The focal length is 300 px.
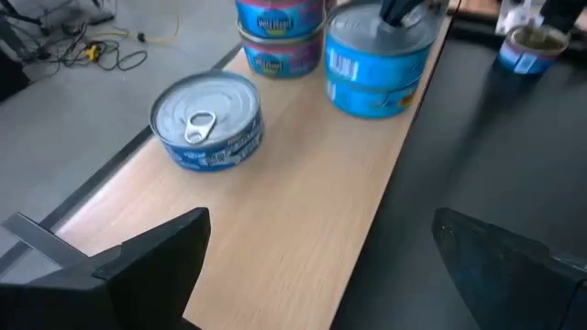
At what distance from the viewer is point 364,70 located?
0.224 meters

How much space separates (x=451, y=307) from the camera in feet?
0.981

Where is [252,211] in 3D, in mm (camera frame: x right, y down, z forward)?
(-31, 31, 212)

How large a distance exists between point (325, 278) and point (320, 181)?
71 millimetres

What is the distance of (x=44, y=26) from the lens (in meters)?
2.235

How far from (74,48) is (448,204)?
2727 millimetres

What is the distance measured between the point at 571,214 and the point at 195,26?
8.146 ft

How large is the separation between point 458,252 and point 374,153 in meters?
0.150

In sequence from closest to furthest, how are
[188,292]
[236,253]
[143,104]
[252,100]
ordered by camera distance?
[188,292] < [236,253] < [252,100] < [143,104]

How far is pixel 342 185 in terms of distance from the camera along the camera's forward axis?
8.71 inches

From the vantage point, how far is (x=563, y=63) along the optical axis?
505 millimetres

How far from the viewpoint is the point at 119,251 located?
0.228ft

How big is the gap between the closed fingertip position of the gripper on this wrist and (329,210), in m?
0.102

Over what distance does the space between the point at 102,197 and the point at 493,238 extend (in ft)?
0.813

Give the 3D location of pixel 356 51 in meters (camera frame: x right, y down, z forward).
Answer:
(0.044, -0.085, 0.217)

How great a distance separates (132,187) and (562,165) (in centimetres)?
50.5

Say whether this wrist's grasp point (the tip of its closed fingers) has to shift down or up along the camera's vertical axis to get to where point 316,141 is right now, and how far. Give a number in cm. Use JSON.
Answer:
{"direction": "up", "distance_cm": 4.1}

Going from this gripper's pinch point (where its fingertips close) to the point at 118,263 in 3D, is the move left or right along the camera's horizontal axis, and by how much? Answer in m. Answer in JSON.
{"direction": "left", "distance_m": 0.049}

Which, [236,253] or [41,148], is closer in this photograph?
[236,253]

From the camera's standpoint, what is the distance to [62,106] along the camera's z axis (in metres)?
1.788

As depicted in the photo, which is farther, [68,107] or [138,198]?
[68,107]

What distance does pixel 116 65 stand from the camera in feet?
6.593

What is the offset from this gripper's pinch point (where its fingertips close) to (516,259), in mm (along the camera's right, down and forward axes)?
(43, 3, -38)

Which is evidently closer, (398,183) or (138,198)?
(138,198)

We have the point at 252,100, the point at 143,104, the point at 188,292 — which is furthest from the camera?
the point at 143,104

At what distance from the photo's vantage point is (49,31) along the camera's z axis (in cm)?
225.4

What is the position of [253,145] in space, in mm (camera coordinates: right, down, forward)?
(-34, -18, 238)
